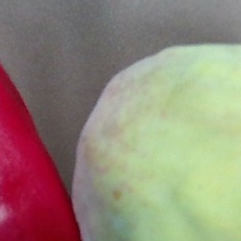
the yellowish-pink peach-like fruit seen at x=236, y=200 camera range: 7.6 cm
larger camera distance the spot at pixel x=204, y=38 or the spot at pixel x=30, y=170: The spot at pixel x=204, y=38
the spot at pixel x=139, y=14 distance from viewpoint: 14.1 cm
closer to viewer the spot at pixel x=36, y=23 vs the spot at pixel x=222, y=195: The spot at pixel x=222, y=195
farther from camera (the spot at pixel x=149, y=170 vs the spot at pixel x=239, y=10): The spot at pixel x=239, y=10
